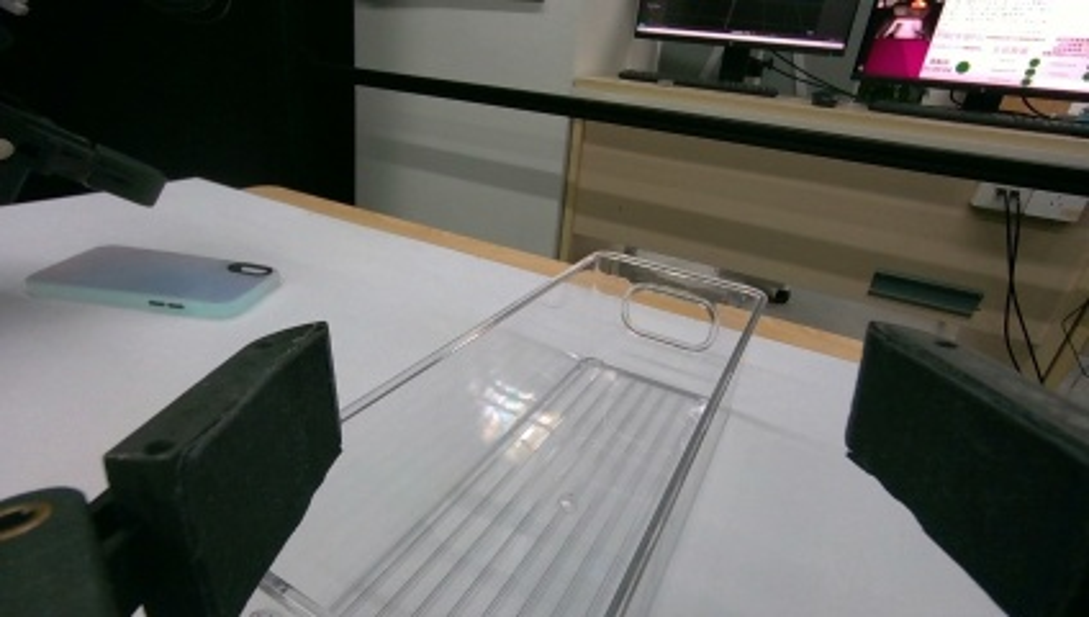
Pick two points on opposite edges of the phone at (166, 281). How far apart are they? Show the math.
Physical size ≈ 15.4 cm
Edge pixels: (49, 266), (265, 295)
Size in pixels = √((265 − 49)² + (295 − 266)²) = 218 px
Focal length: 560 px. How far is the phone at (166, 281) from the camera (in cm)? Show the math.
Depth = focal length × physical size ÷ size in pixels = 560 × 15.4 ÷ 218 = 39.6 cm
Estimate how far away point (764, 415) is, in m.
0.318
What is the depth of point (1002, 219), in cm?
111.8
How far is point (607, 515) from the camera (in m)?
0.237
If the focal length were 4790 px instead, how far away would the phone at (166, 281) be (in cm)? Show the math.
Depth = focal length × physical size ÷ size in pixels = 4790 × 15.4 ÷ 218 = 338.4 cm
